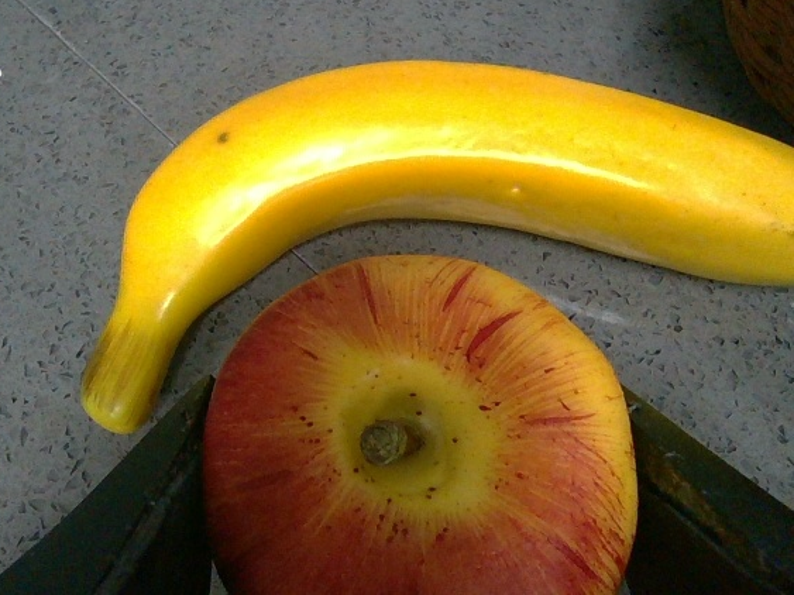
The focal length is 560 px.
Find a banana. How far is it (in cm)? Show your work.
Position in the image: (619, 172)
Opposite edges: (121, 275), (757, 134)
Size in pixels = sqrt((757 - 121)**2 + (275 - 134)**2) = 651 px
True size ~ 15.7 cm
Distance from the camera = focal length * true size / size in pixels = 560 * 15.7 / 651 = 13.5 cm
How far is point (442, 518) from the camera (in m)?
0.067
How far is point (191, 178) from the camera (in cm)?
13.3
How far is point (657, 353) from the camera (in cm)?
14.5
